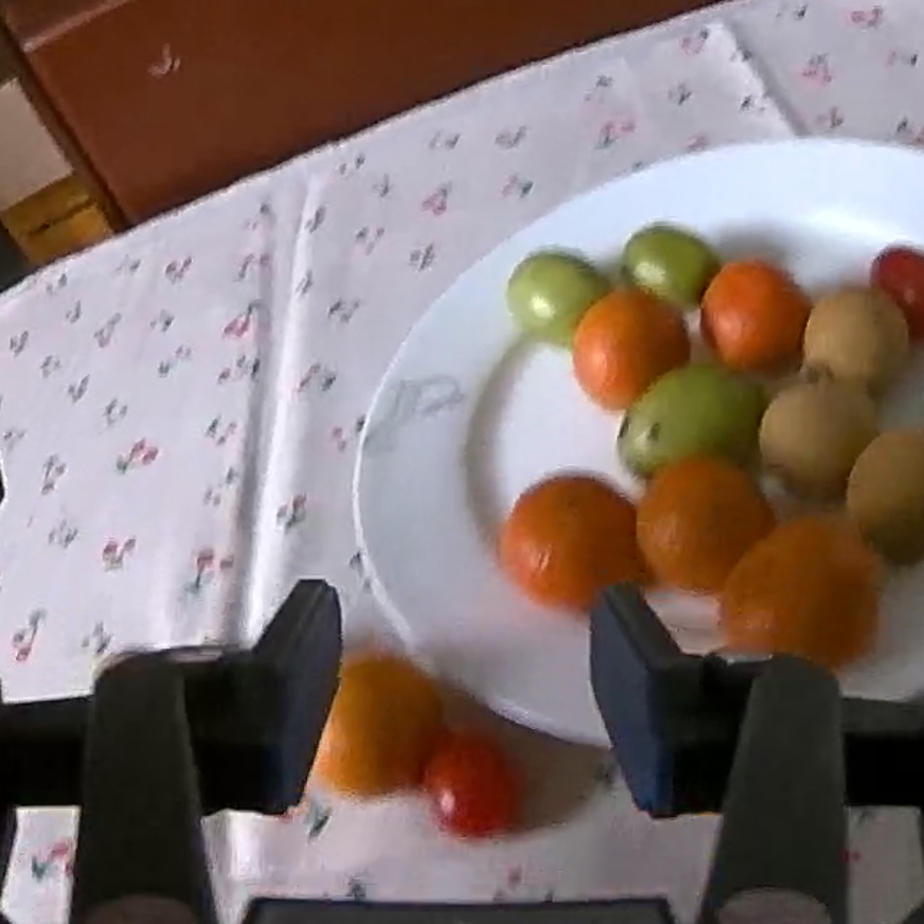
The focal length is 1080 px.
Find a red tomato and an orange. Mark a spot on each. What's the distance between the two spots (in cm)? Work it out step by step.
Red tomato: at (905, 274), depth ≈ 25.4 cm
Orange: at (705, 508), depth ≈ 21.9 cm
Difference across the image ≈ 8.1 cm
Depth difference = 25.4 - 21.9 = 3.5 cm
Distance = √(difference across the image² + depth difference²) = √(8.1² + 3.5²) = 8.8 cm
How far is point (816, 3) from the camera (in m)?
0.40
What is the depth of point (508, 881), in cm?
20.3
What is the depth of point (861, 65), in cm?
36.8
